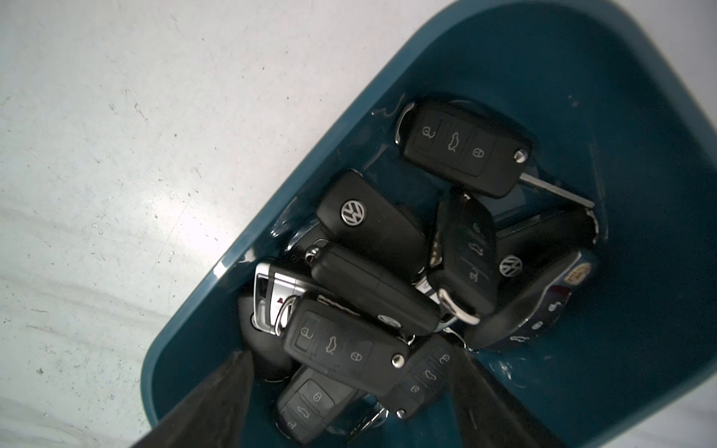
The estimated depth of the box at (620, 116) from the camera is 9.3cm.
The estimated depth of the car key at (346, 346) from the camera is 12.1cm.
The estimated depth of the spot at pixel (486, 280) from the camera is 11.3cm.
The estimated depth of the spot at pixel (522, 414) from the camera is 6.4cm.
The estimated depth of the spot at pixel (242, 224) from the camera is 16.8cm.
